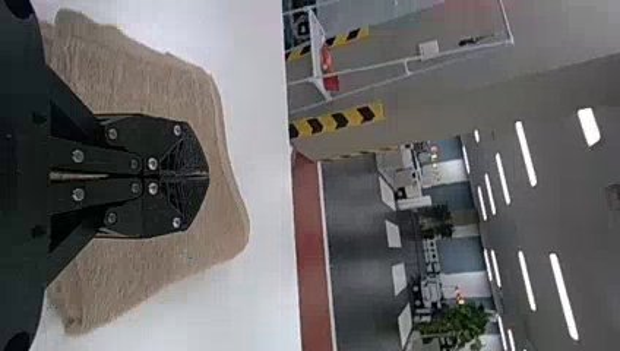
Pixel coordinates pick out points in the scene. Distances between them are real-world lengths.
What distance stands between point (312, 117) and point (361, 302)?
101.91 inches

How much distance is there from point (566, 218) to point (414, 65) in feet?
12.507

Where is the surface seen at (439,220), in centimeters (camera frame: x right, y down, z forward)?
(513.1, 189.2, 1304.0)

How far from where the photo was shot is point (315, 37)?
209.6 centimetres

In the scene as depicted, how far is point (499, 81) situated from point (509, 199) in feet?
21.216

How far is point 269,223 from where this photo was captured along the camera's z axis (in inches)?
18.60

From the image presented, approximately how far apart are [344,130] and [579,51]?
1436 mm

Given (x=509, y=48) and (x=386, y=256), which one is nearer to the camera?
(x=509, y=48)

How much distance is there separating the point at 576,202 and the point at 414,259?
6309 millimetres

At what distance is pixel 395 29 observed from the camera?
2.219 m

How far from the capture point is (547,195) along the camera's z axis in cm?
486.5

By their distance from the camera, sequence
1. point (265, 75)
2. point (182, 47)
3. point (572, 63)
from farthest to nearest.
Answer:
point (572, 63) → point (265, 75) → point (182, 47)

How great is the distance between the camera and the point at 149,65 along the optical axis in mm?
276

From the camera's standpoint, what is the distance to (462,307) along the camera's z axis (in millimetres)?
8133

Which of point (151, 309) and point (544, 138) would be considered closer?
point (151, 309)

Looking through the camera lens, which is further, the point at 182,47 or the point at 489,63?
the point at 489,63

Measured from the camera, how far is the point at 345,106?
2.237 metres

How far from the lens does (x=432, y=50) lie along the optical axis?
2.070m

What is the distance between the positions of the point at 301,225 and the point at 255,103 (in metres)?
2.238

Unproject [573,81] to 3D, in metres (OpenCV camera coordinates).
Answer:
(1.574, -0.565, 1.910)

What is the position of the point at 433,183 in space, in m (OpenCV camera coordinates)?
(4.897, 0.386, 13.070)

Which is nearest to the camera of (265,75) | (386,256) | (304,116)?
(265,75)

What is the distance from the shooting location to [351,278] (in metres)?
3.662
